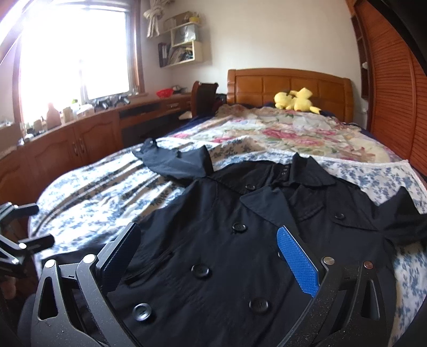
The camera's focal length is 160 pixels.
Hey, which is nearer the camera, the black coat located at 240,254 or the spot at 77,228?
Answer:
The black coat located at 240,254.
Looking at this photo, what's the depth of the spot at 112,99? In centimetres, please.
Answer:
Approx. 119.4 centimetres.
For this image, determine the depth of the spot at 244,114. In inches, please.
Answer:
Approx. 53.4 inches.
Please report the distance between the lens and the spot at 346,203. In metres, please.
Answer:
Approx. 0.268 metres.
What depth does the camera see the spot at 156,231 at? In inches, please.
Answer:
Approx. 10.3 inches.
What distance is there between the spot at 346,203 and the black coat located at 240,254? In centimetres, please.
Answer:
Approx. 27.2 centimetres.
